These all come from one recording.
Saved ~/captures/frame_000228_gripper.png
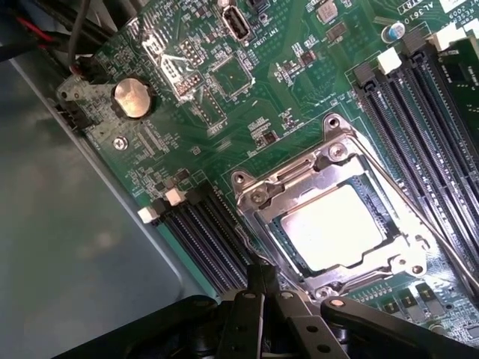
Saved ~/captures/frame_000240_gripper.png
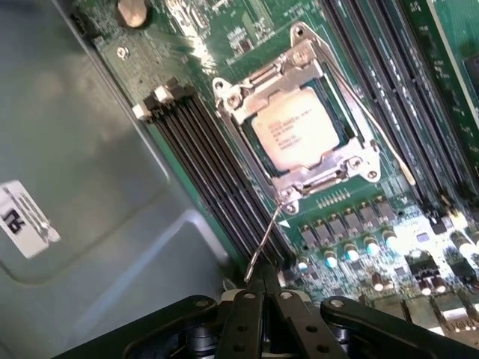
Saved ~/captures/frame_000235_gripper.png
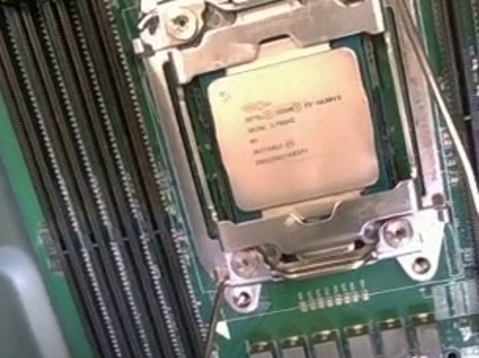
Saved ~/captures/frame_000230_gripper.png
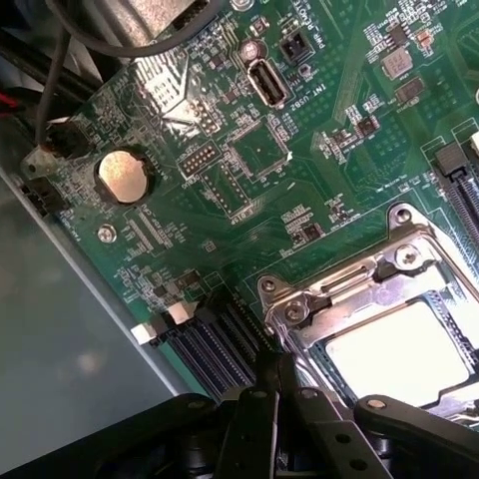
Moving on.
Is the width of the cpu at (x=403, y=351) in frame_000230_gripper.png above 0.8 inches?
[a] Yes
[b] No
a
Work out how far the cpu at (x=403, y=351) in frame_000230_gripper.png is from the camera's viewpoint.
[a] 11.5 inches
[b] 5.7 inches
b
